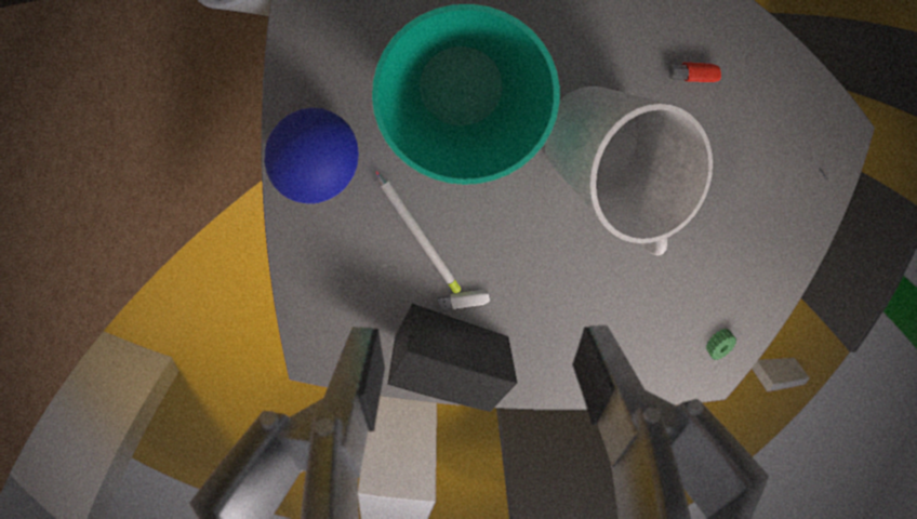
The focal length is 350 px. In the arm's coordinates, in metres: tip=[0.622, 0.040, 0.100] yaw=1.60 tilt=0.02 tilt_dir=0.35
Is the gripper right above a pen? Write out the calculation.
Pen: pixel (417, 233)
Going straight down, the gripper lands at: (462, 175)
Offset right in the image: about -0.035 m
Offset up in the image: about -0.047 m
Image right, in the arm's axes = (cos(yaw), sin(yaw)) = (cos(1.60), sin(1.60)) = (-0.029, 1.000)
Image up, in the arm's axes = (-sin(yaw), cos(yaw)) = (-1.000, -0.029)
Move = offset right * image right + offset up * image up = -0.035 * (-0.029, 1.000) + (-0.047) * (-1.000, -0.029) = (0.048, -0.034) m
Target = tip + move = (0.622, 0.040) + (0.048, -0.034) = (0.670, 0.006) m
Distance to move = sqrt(0.048^2 + (-0.034)^2) = 0.059 m
Lined up (within 0.02 m)? 0.059 >= 0.02, so no
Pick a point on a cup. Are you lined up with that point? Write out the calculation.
Cup: pixel (465, 94)
Going straight down, the gripper lands at: (462, 175)
Offset right in the image: about 0.001 m
Offset up in the image: about 0.062 m
Image right, in the arm's axes = (cos(yaw), sin(yaw)) = (cos(1.60), sin(1.60)) = (-0.029, 1.000)
Image up, in the arm's axes = (-sin(yaw), cos(yaw)) = (-1.000, -0.029)
Move = offset right * image right + offset up * image up = 0.001 * (-0.029, 1.000) + 0.062 * (-1.000, -0.029) = (-0.062, -0.001) m
Target = tip + move = (0.622, 0.040) + (-0.062, -0.001) = (0.560, 0.039) m
Distance to move = sqrt((-0.062)^2 + (-0.001)^2) = 0.062 m
Lined up (within 0.02 m)? 0.062 >= 0.02, so no
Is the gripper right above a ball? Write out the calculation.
Ball: pixel (310, 156)
Going straight down, the gripper lands at: (462, 175)
Offset right in the image: about -0.093 m
Offset up in the image: about 0.035 m
Image right, in the arm's axes = (cos(yaw), sin(yaw)) = (cos(1.60), sin(1.60)) = (-0.029, 1.000)
Image up, in the arm's axes = (-sin(yaw), cos(yaw)) = (-1.000, -0.029)
Move = offset right * image right + offset up * image up = -0.093 * (-0.029, 1.000) + 0.035 * (-1.000, -0.029) = (-0.032, -0.094) m
Target = tip + move = (0.622, 0.040) + (-0.032, -0.094) = (0.590, -0.054) m
Distance to move = sqrt((-0.032)^2 + (-0.094)^2) = 0.099 m
Lined up (within 0.02 m)? 0.099 >= 0.02, so no
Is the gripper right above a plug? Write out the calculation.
Plug: pixel (464, 300)
Going straight down, the gripper lands at: (462, 175)
Offset right in the image: about 0.004 m
Offset up in the image: about -0.115 m
Image right, in the arm's axes = (cos(yaw), sin(yaw)) = (cos(1.60), sin(1.60)) = (-0.029, 1.000)
Image up, in the arm's axes = (-sin(yaw), cos(yaw)) = (-1.000, -0.029)
Move = offset right * image right + offset up * image up = 0.004 * (-0.029, 1.000) + (-0.115) * (-1.000, -0.029) = (0.115, 0.007) m
Target = tip + move = (0.622, 0.040) + (0.115, 0.007) = (0.737, 0.047) m
Distance to move = sqrt(0.115^2 + 0.007^2) = 0.115 m
Lined up (within 0.02 m)? 0.115 >= 0.02, so no
